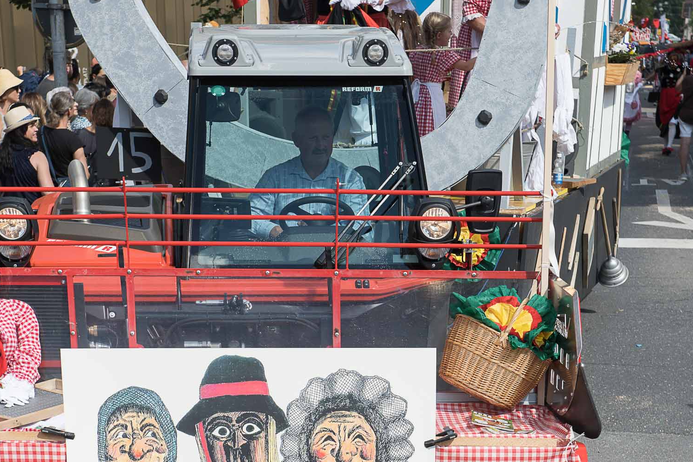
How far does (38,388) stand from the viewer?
194 inches

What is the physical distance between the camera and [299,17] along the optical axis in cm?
828

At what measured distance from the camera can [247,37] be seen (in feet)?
18.5

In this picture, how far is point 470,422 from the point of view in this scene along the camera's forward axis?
15.0ft

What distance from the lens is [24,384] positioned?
4.78 metres

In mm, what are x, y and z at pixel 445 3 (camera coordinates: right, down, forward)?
(844, -1932, 9266)

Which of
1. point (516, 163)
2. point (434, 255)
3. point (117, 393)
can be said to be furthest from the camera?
point (516, 163)

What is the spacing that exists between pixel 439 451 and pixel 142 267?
1.58 m

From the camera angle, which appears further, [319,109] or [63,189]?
[319,109]

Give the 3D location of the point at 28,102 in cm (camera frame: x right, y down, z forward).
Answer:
(-284, -114, 953)

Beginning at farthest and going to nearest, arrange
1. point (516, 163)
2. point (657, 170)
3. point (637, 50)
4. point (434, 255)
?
point (657, 170) → point (637, 50) → point (516, 163) → point (434, 255)

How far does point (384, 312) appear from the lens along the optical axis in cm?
474

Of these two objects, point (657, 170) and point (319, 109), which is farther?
point (657, 170)

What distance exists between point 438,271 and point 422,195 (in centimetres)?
34

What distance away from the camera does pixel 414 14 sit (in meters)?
8.56

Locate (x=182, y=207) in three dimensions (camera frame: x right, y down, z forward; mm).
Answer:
(-842, -121, 5545)

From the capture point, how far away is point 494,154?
7.28 m

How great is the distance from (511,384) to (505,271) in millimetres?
479

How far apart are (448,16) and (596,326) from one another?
3.21 meters

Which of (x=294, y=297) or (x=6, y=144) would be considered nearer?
(x=294, y=297)

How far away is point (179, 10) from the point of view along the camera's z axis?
42.4m

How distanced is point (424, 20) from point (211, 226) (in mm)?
4226

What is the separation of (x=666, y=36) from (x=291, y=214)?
17425mm
